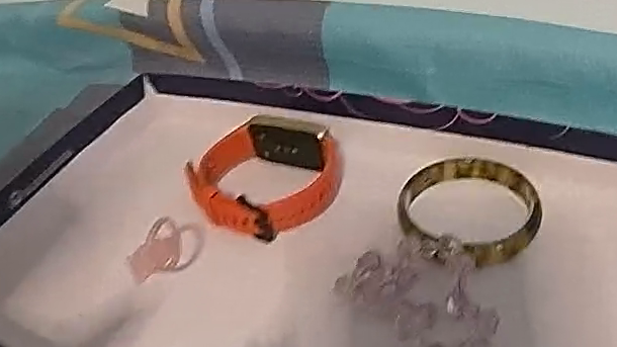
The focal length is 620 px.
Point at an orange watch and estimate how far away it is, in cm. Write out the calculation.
Pixel: (288, 143)
Edge pixels: (209, 220), (330, 134)
Size in the image = sqrt((330 - 209)^2 + (220 - 134)^2) = 148 px
Physical size: about 6.7 cm
Distance from the camera = focal length * physical size / size in the image = 620 * 6.7 / 148 = 28.1 cm
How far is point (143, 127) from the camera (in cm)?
34.9
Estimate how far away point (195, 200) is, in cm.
28.3
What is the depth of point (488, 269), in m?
0.239
